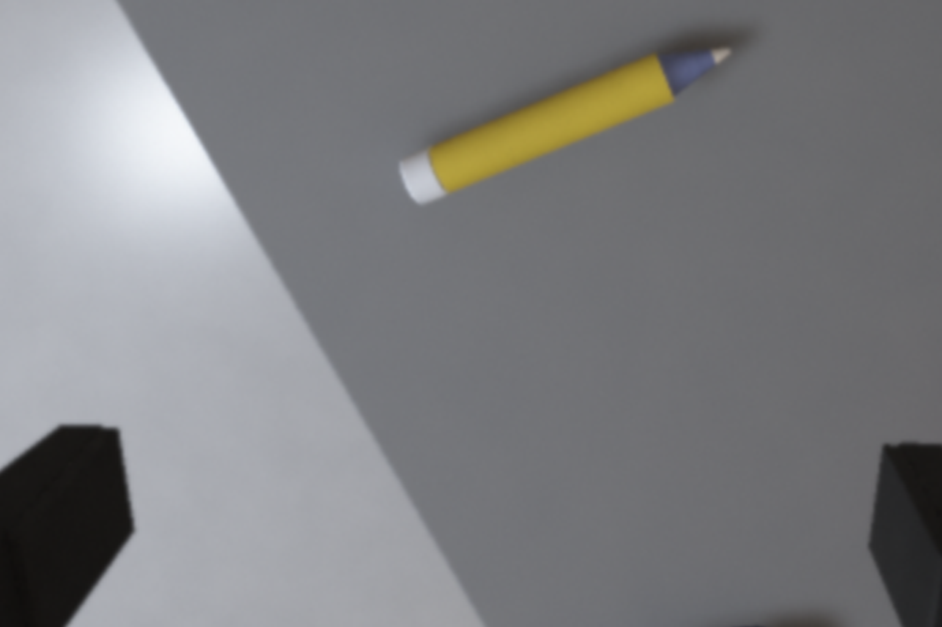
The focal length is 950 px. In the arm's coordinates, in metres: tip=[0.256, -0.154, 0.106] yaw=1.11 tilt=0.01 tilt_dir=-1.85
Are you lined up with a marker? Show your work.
Marker: at (554, 121)
Going straight down, the gripper lands at: (559, 132)
Gap right in the image ~ -0.002 m
Gap up in the image ~ 0.004 m
Image right, in the arm's axes = (cos(yaw), sin(yaw)) = (cos(1.11), sin(1.11)) = (0.445, 0.896)
Image up, in the arm's axes = (-sin(yaw), cos(yaw)) = (-0.896, 0.445)
Move = gap right * image right + gap up * image up = -0.002 * (0.445, 0.896) + 0.004 * (-0.896, 0.445) = (-0.004, 0.000) m
Goal = tip + move = (0.256, -0.154) + (-0.004, 0.000) = (0.252, -0.154) m
Distance to move = sqrt((-0.004)**2 + 0.000**2) = 0.004 m
Lined up (within 0.02 m)? 0.004 < 0.02, so yes
